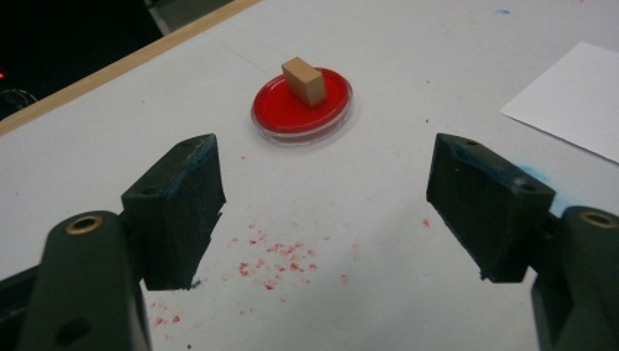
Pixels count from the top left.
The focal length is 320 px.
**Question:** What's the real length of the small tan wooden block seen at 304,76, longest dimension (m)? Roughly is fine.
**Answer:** 0.04 meters, roughly.

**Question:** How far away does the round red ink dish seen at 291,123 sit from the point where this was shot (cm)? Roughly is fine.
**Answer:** The depth is 23 centimeters.

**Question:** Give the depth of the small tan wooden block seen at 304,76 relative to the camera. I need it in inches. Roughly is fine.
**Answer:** Roughly 9 inches from the viewpoint.

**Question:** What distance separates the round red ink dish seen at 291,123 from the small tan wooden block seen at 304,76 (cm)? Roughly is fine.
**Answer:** The distance is about 3 centimeters.

